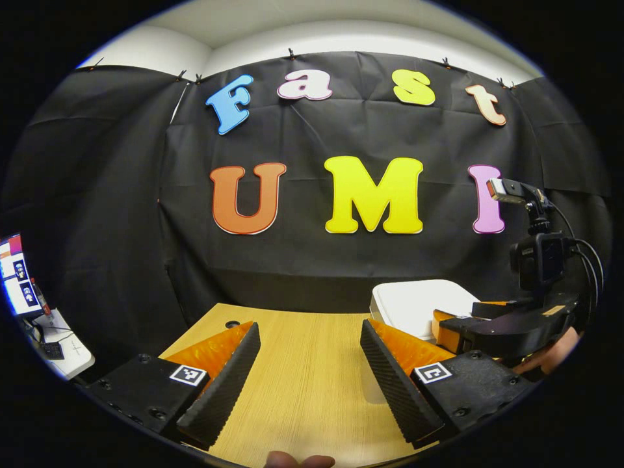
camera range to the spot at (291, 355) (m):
0.442
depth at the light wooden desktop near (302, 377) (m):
0.363
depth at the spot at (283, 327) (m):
0.568
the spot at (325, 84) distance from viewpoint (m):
0.617
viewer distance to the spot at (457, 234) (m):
0.601
